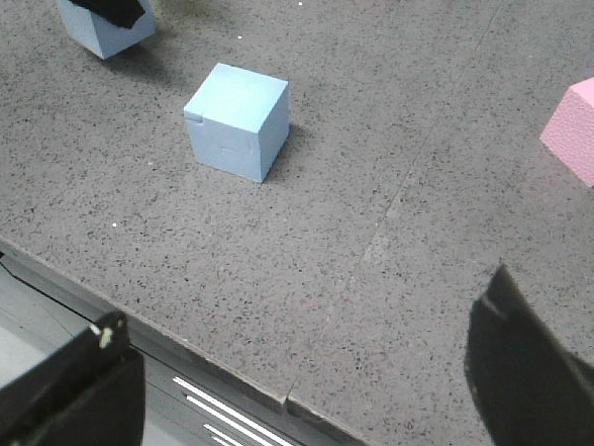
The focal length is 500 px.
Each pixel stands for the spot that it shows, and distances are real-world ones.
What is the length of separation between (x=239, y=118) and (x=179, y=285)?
127 millimetres

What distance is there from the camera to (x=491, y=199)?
0.40 m

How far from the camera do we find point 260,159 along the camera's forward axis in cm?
37.7

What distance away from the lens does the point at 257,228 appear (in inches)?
14.92

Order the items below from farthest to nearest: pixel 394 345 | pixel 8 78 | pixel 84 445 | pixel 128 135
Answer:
pixel 8 78 > pixel 128 135 > pixel 394 345 > pixel 84 445

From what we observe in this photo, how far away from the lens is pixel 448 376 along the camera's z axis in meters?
0.32

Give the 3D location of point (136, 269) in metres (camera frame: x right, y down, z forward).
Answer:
(-0.115, 0.033, 0.358)

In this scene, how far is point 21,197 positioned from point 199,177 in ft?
0.45

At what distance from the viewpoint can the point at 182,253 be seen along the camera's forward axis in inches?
14.41

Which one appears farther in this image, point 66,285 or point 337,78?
point 337,78

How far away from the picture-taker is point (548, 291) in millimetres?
354

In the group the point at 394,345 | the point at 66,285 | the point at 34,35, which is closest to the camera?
the point at 394,345

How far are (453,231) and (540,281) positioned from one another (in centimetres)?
6.8

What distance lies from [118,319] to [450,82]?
43.4cm

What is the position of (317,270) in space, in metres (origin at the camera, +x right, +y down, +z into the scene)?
(0.015, 0.034, 0.360)

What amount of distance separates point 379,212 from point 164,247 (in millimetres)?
166

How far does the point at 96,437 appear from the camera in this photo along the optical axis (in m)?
0.10

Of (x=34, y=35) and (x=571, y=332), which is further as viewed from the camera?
(x=34, y=35)

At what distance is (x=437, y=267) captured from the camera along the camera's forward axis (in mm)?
363

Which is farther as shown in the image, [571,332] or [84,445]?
[571,332]

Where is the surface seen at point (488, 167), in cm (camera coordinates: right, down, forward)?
(15.8, -4.6, 41.4)

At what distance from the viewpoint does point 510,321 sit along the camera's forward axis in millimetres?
102

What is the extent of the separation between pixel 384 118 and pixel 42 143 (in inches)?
11.67
